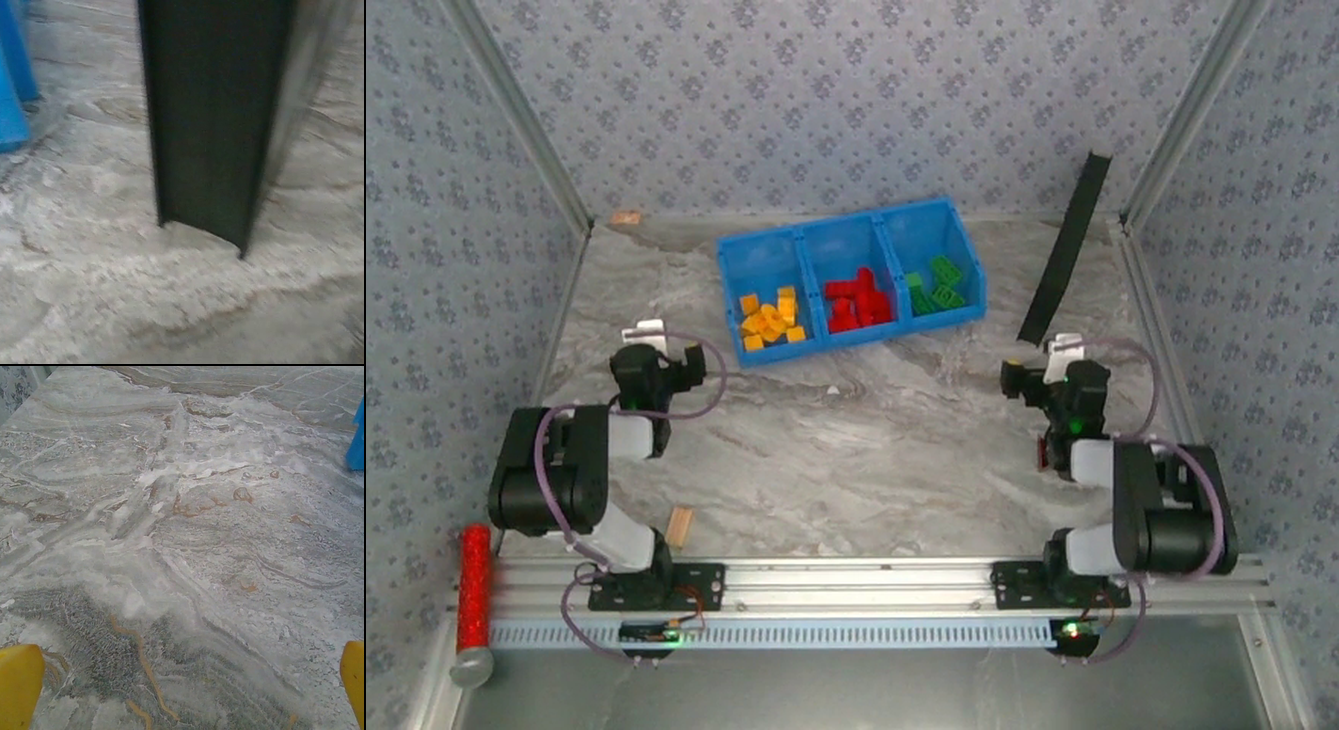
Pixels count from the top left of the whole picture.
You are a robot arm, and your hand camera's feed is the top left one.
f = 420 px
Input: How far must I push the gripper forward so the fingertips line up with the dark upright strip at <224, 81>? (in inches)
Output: 2.2
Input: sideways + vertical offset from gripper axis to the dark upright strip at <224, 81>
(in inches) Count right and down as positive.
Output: [+0.5, -2.0]
